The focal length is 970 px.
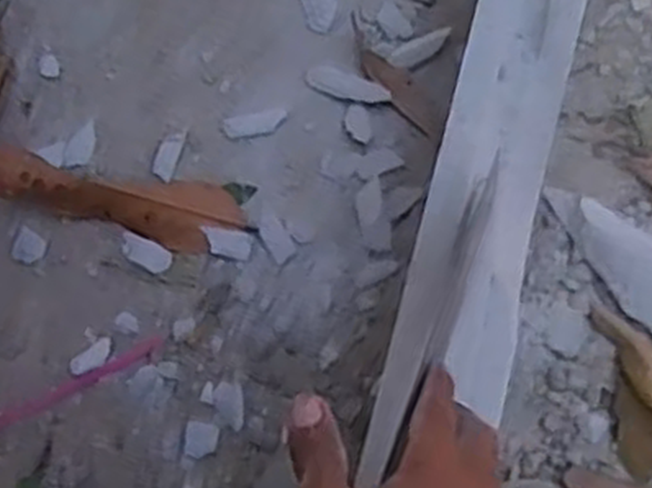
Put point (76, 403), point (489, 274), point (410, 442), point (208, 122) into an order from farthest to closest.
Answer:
1. point (208, 122)
2. point (76, 403)
3. point (489, 274)
4. point (410, 442)

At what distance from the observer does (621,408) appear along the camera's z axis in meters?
0.771

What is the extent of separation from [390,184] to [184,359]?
0.764 ft

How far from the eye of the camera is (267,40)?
0.895 m

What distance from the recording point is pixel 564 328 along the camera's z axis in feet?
2.629

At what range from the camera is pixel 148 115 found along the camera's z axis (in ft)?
2.829

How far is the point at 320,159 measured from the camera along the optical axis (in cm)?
84.9

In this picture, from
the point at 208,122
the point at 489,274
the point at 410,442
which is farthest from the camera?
the point at 208,122

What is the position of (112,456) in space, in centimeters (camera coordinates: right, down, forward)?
(-16.8, 16.6, 75.7)

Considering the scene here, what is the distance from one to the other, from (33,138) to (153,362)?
239 millimetres

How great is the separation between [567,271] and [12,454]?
1.553 ft

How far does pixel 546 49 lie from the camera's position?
0.706 metres

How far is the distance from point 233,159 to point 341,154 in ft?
0.310

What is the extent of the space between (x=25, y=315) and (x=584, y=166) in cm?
49.7

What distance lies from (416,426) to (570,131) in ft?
1.580

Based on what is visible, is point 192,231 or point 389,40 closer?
point 192,231

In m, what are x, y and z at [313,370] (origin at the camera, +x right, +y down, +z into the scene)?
(-0.010, 0.102, 0.785)

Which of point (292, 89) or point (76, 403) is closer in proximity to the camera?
point (76, 403)

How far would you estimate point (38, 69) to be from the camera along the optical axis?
0.881m

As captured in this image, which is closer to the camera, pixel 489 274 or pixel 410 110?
pixel 489 274

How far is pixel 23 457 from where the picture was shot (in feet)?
2.486

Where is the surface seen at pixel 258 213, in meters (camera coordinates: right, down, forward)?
(-0.058, -0.026, 0.823)

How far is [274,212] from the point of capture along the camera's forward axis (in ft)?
2.708
